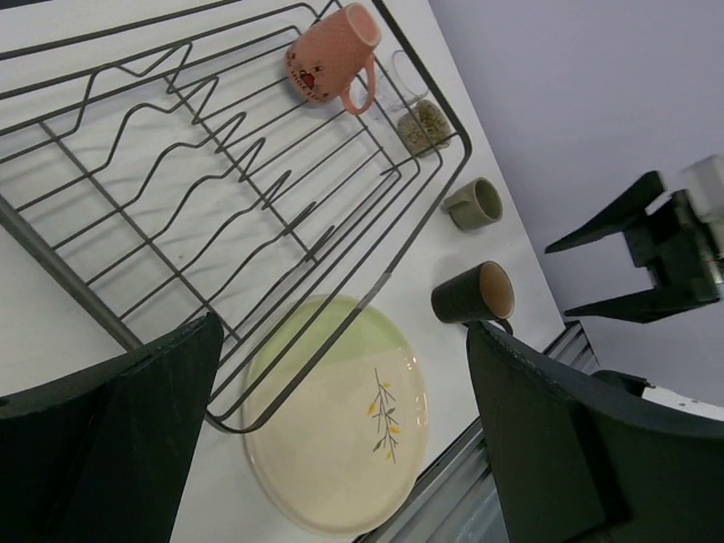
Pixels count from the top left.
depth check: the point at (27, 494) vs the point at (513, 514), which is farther the point at (513, 514)
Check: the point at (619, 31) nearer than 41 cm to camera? nope
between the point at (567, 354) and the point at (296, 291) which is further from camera the point at (567, 354)
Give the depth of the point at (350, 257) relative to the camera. 47.8 cm
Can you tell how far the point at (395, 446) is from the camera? 43.6 cm
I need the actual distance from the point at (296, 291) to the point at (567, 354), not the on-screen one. 53.7 cm
